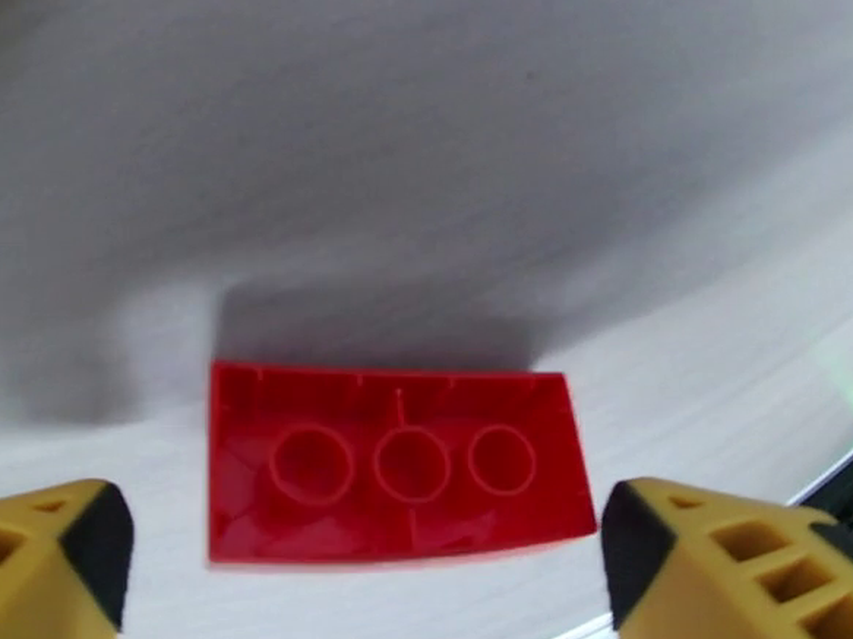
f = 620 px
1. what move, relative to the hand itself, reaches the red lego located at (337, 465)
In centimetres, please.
0.4 cm to the left, 1.3 cm up and 0.5 cm forward.
